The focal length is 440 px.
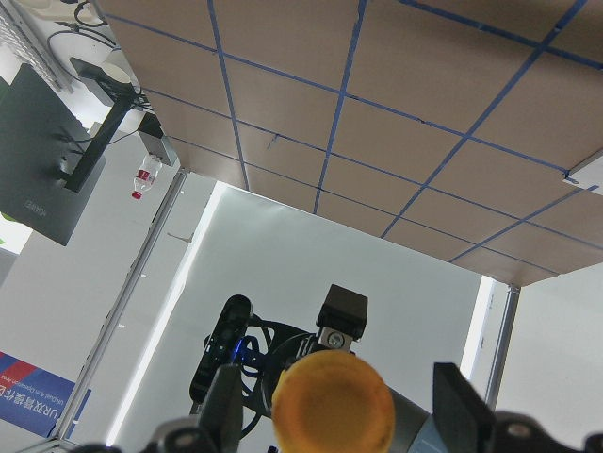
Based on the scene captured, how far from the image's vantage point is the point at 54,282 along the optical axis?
2372 millimetres

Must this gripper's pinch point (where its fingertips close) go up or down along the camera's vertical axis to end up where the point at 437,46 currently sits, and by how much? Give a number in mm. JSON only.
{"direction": "up", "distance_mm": 314}

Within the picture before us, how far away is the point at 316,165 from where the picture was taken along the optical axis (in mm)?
1114

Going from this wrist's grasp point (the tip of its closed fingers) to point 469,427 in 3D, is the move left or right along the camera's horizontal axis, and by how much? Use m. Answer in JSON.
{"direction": "right", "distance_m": 0.033}

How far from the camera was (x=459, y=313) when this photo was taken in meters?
2.252

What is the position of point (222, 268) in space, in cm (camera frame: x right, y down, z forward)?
(-43.7, 22.1, 240.1)

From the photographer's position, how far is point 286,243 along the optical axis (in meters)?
2.408

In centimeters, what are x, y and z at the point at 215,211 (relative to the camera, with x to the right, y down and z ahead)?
(-49.4, -9.2, 247.5)

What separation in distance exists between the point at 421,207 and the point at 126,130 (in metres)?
0.929

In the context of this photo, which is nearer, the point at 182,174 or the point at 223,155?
the point at 223,155

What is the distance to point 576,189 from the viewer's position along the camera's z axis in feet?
2.702

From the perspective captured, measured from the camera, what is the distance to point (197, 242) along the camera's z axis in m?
2.439

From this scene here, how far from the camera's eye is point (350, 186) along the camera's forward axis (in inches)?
45.37

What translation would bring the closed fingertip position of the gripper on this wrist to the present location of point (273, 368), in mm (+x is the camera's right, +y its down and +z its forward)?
(-35, 51, 178)

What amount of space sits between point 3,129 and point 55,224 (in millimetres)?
346

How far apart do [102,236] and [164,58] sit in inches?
71.14

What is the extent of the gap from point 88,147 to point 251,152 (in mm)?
446

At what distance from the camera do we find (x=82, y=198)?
1330 mm

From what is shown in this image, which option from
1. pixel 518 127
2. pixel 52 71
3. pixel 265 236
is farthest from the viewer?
pixel 265 236

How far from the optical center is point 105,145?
1.206 metres

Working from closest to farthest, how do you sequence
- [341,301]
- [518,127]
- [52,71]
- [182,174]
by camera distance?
[341,301], [518,127], [52,71], [182,174]

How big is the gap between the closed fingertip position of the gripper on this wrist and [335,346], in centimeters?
9.2

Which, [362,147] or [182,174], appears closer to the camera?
[362,147]

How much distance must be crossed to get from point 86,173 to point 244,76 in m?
0.592

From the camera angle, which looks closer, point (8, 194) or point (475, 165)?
point (475, 165)

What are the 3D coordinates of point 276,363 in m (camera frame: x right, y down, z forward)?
(-0.020, 0.106, 0.341)

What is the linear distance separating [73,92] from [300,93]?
0.911m
